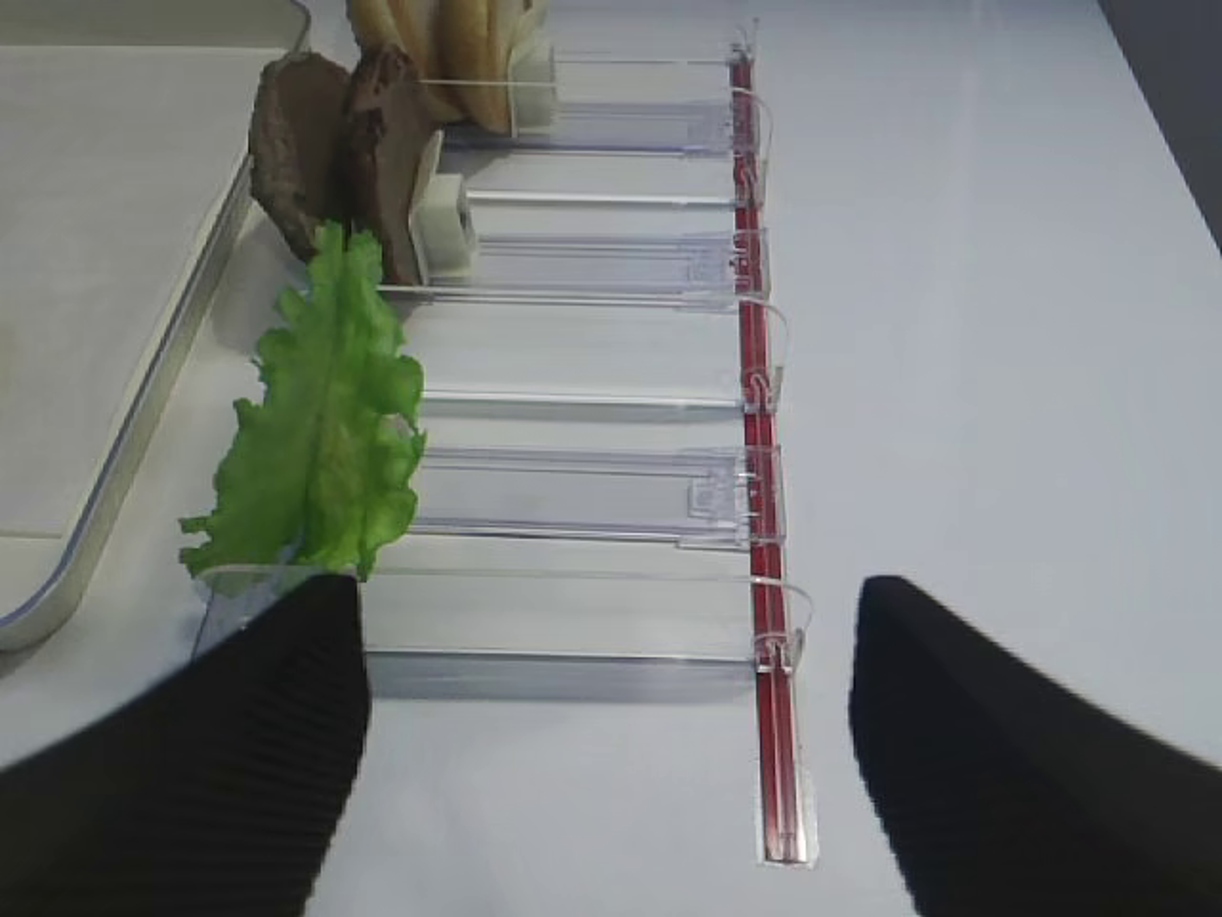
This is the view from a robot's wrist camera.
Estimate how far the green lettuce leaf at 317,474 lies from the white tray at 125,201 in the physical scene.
About 23.0 centimeters, straight-line.

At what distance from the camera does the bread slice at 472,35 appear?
Its depth is about 40.1 centimeters.

